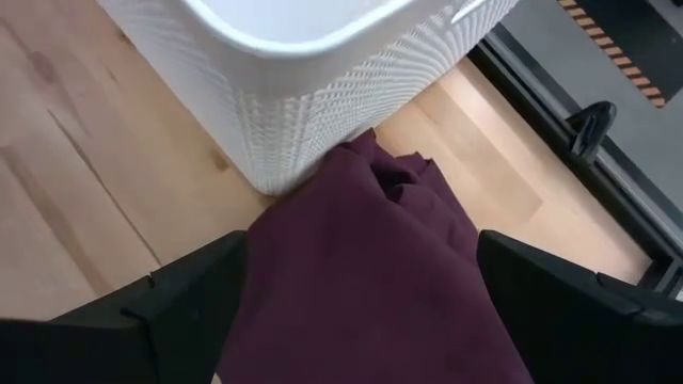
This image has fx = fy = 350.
At what distance from the camera does point 281,197 appear? [mm] Roughly is fine.
Approximately 281 millimetres.
how much deeper in the frame is point 34,170 than point 583,289
[mm] Roughly is fine.
Approximately 190 millimetres.
what is the distance from camera to point 569,95 minus the distance to the maroon cloth at 372,266
[mm] Roughly is fine.
Approximately 1319 millimetres.
Point 296,149 or point 22,317, farther from camera?
Point 22,317.
Say the depth of point 211,320. [mm] Roughly is fine.
Approximately 80 millimetres.
